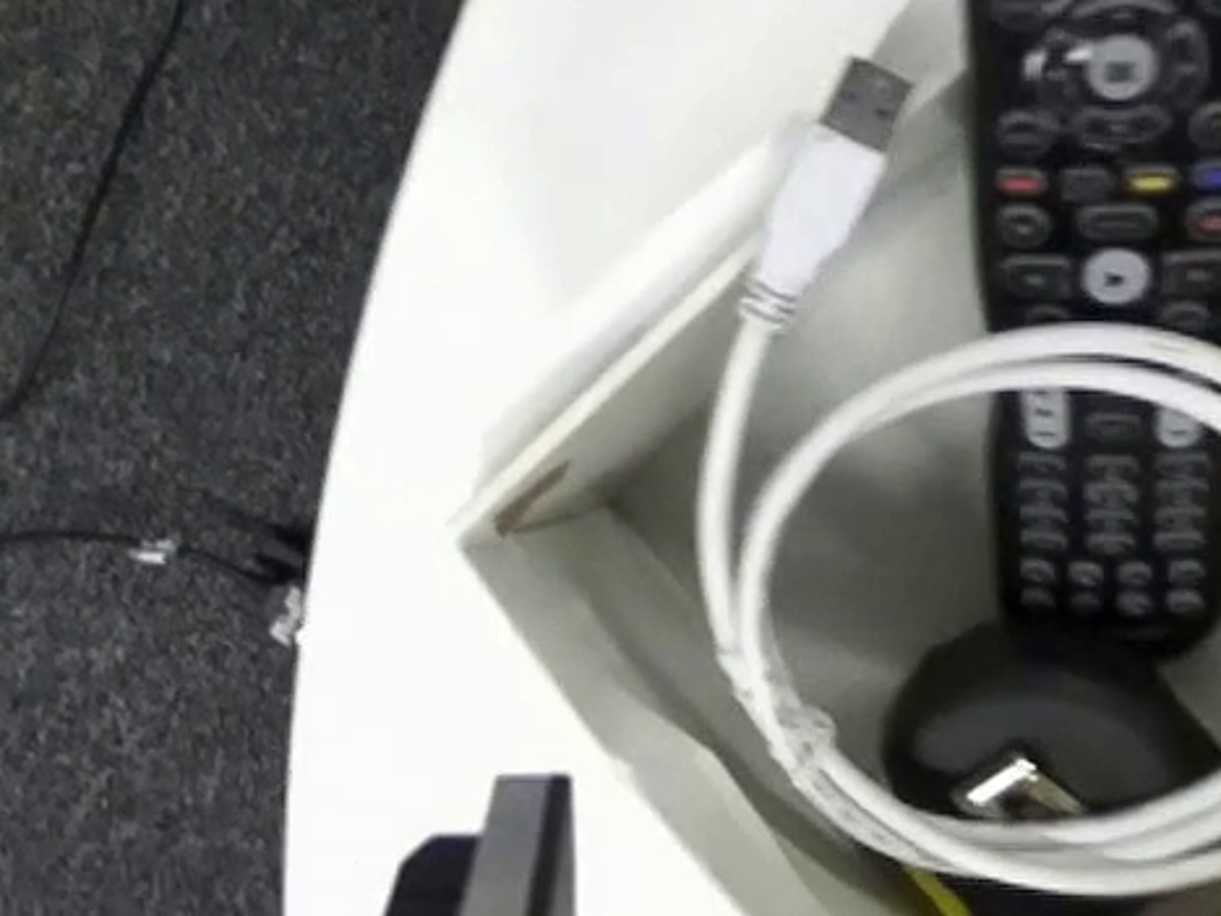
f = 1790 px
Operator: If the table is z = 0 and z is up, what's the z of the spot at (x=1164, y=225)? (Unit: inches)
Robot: 3.9
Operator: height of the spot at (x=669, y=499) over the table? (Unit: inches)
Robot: 0.0
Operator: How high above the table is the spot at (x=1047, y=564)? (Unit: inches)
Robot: 1.7
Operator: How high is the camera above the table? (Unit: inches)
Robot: 16.4
